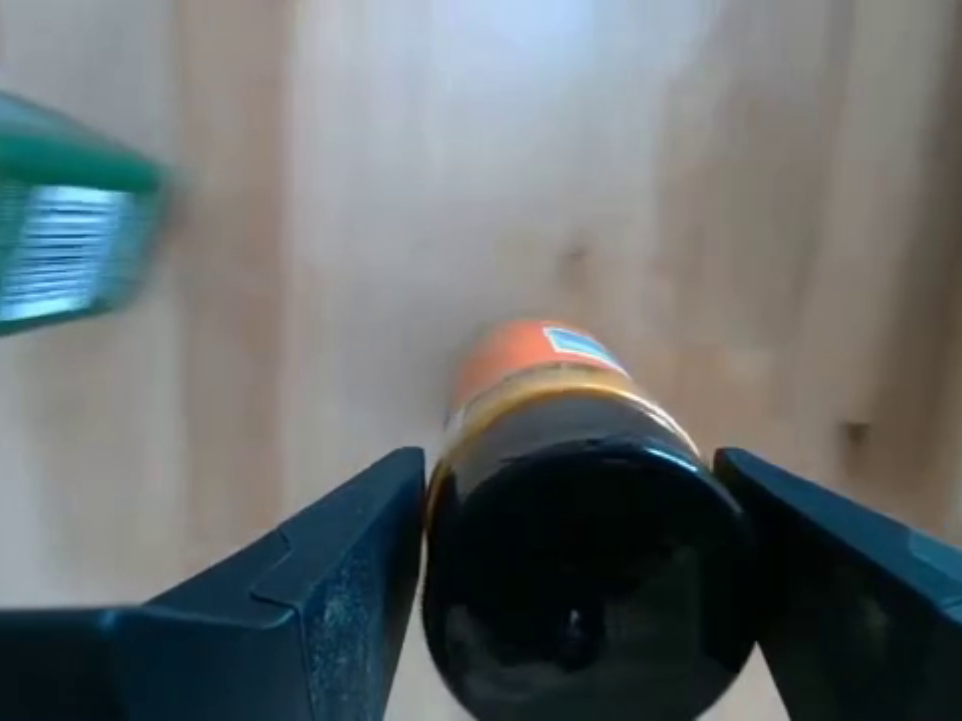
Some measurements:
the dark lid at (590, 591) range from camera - 3 in
